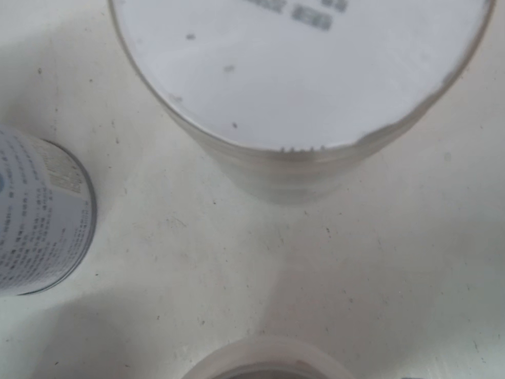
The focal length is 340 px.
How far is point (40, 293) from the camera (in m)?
0.171
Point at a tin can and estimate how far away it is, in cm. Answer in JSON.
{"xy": [301, 1], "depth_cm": 7.3}
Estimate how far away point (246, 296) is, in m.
0.164
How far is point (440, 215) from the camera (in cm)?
16.2
